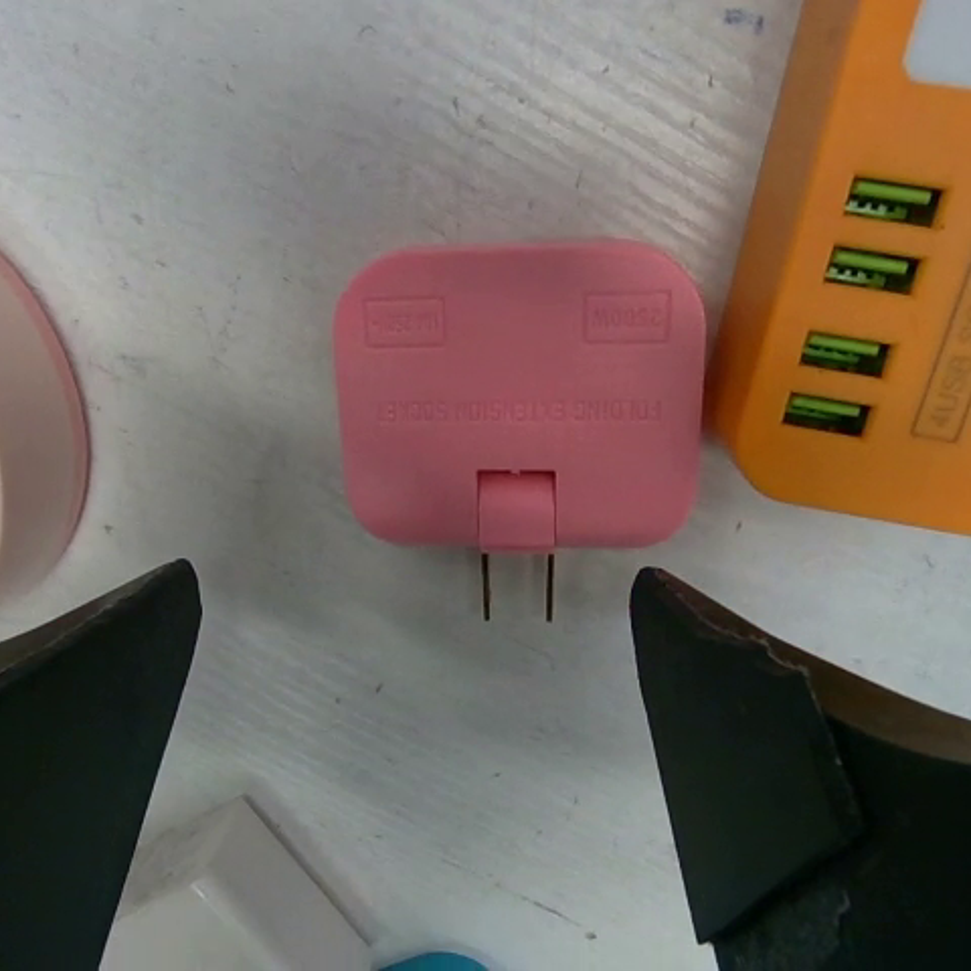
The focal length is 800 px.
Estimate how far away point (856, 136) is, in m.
0.108
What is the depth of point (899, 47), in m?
0.104
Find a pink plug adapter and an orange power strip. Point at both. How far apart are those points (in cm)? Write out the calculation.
Pink plug adapter: at (518, 383), depth: about 13.9 cm
Orange power strip: at (901, 375), depth: about 11.7 cm
Gap across the image: about 5.5 cm
Depth gap = 13.9 - 11.7 = 2.2 cm
Distance = sqrt(gap across the image^2 + depth gap^2) = sqrt(5.5^2 + 2.2^2) = 5.9 cm
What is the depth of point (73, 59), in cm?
14.6
